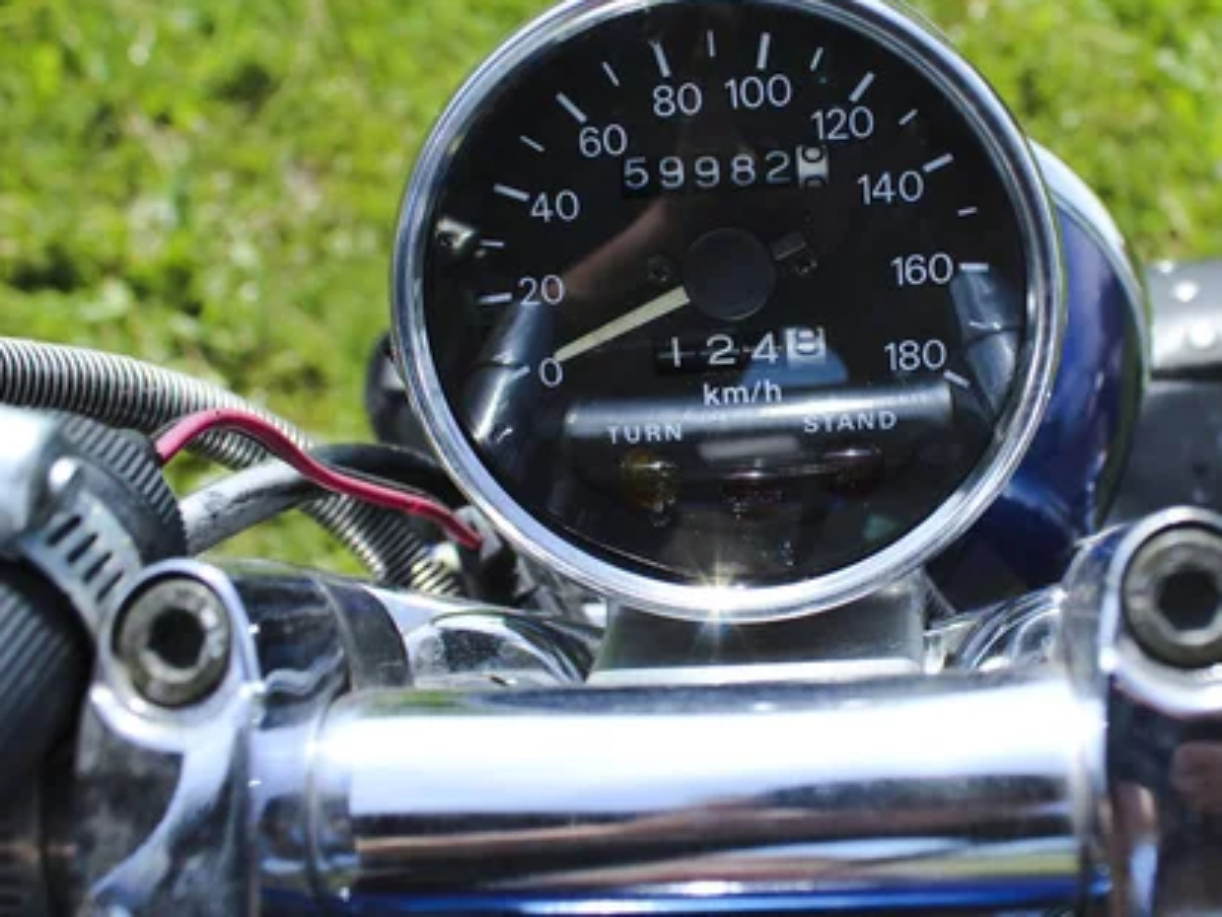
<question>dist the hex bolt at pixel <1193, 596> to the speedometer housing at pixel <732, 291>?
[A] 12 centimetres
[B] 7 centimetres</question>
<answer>[A]</answer>
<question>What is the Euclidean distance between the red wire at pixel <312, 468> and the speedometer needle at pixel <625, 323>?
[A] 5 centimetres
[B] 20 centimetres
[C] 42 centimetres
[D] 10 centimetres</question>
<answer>[A]</answer>
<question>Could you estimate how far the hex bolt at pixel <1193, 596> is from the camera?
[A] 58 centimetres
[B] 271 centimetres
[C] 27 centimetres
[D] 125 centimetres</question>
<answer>[C]</answer>
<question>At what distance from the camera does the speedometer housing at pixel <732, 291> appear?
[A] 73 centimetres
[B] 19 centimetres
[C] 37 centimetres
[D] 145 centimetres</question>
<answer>[C]</answer>
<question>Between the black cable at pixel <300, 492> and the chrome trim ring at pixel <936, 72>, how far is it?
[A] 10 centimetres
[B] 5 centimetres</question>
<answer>[A]</answer>
